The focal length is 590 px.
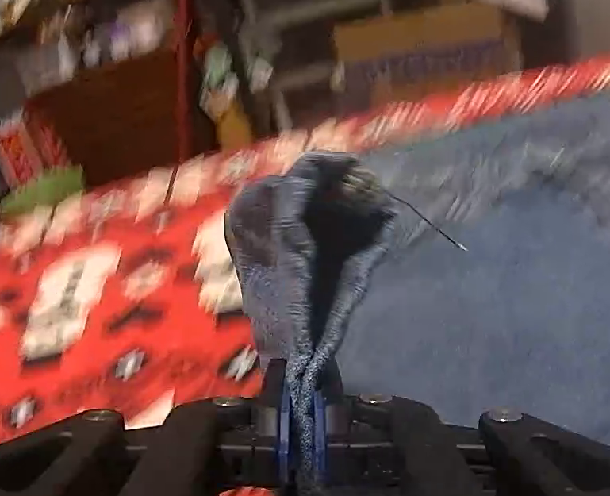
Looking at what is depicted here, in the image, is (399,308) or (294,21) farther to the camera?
(294,21)

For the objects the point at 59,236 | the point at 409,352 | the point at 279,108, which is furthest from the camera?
the point at 279,108

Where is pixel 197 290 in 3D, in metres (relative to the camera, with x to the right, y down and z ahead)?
(-0.067, 0.026, 0.363)

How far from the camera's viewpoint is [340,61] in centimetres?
160.3

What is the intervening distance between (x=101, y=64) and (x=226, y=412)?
68.90 inches

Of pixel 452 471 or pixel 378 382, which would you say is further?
pixel 378 382

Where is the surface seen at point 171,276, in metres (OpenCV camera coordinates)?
(-0.089, 0.019, 0.388)

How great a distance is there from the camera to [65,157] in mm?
1834

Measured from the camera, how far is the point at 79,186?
5.279 feet

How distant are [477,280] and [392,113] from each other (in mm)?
307

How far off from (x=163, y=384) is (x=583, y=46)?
1.61m

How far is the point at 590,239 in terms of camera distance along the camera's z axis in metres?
0.27

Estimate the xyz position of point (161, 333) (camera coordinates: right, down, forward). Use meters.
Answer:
(-0.082, 0.049, 0.331)

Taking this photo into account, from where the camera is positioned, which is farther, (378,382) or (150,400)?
(150,400)

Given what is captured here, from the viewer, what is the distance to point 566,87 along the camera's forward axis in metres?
0.51

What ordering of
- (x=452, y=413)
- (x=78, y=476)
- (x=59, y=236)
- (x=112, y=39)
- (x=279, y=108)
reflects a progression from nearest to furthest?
(x=78, y=476), (x=452, y=413), (x=59, y=236), (x=112, y=39), (x=279, y=108)

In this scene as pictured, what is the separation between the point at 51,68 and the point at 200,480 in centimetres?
184.9

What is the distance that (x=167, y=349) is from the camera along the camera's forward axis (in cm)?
31.7

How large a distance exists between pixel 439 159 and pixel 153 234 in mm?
226

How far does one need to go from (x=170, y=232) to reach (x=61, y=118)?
148.5 cm

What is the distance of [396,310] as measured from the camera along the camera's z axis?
0.929 feet

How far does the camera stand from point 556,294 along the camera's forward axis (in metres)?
0.25

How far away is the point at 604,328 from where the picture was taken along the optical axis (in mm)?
218
